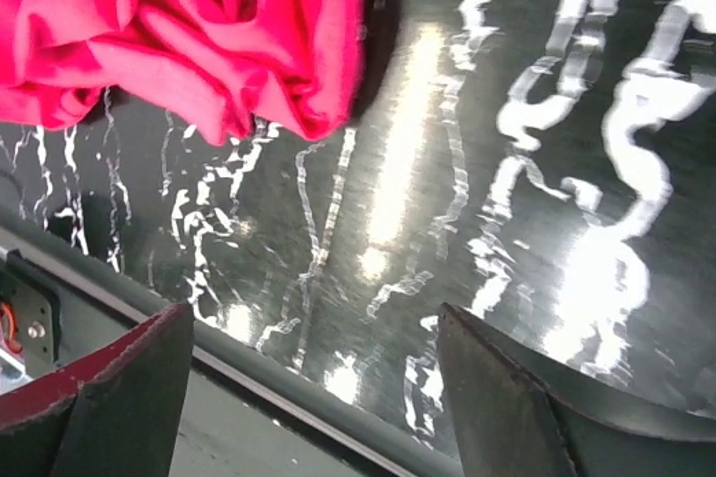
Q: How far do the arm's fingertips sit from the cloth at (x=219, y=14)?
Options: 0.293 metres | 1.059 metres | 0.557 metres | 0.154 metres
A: 0.154 metres
